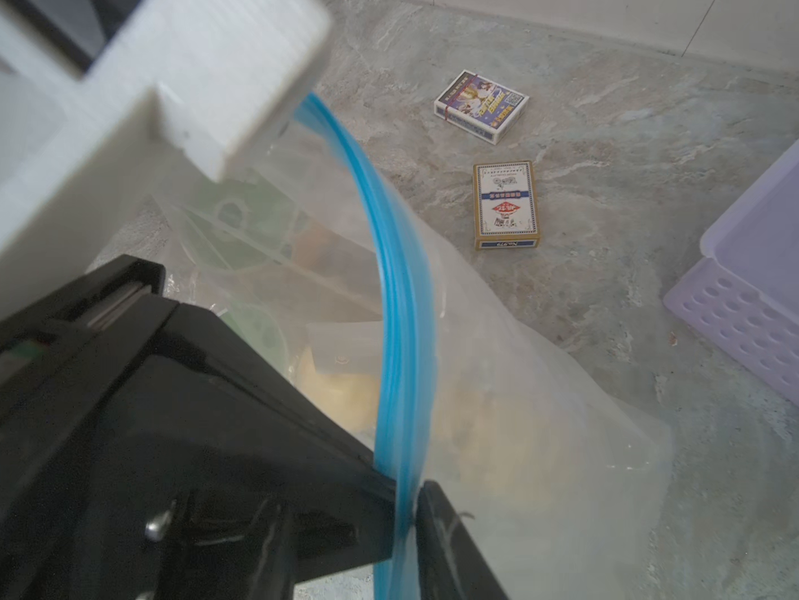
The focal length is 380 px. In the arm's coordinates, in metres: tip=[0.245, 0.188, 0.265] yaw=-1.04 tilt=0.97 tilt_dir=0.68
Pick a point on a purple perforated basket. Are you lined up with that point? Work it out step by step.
Purple perforated basket: at (797, 290)
Where the gripper would land if lowered vertically: (357, 497)
Offset right in the picture ≈ 0.324 m
Offset up in the picture ≈ 0.147 m
Picture right, in the arm's axes = (cos(yaw), sin(yaw)) = (cos(-1.04), sin(-1.04)) = (0.506, -0.862)
Picture up, in the arm's axes = (-sin(yaw), cos(yaw)) = (0.862, 0.506)
Move = offset right * picture right + offset up * picture up = 0.324 * (0.506, -0.862) + 0.147 * (0.862, 0.506) = (0.291, -0.205) m
Target = tip + move = (0.245, 0.188) + (0.291, -0.205) = (0.536, -0.017) m
Distance to move = sqrt(0.291^2 + (-0.205)^2) = 0.356 m
Lined up (within 0.02 m)? 0.356 >= 0.02, so no
